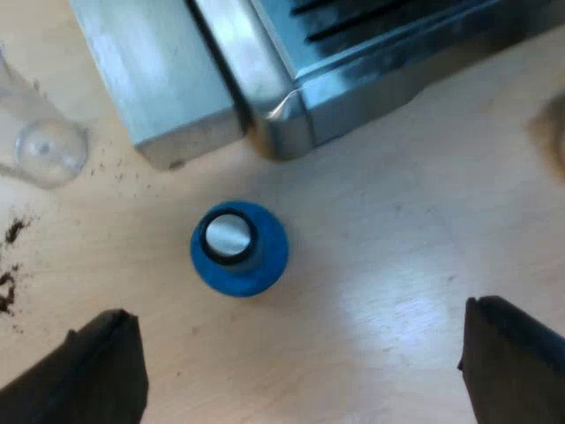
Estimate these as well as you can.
> how wide the upright blue tamper located at (239, 248) is? Report lengths in centimeters.
5.1 cm
> Depth of the espresso machine located at (353, 62) from the viewer? Report lengths in centimeters.
25.3 cm
> whats closer to the camera the upright blue tamper located at (239, 248) or the wooden table located at (397, 221)
the upright blue tamper
> How distant is the upright blue tamper located at (239, 248) from the espresso machine located at (353, 62)? Report lengths in centimeters.
10.5 cm
